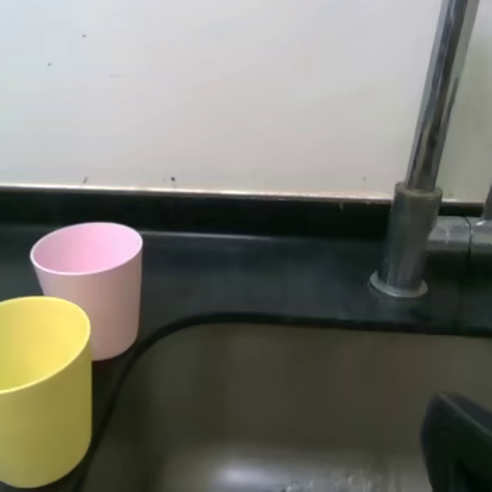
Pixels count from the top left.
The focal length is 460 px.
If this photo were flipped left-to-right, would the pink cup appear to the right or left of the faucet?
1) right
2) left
1
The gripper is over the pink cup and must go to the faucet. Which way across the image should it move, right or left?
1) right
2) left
1
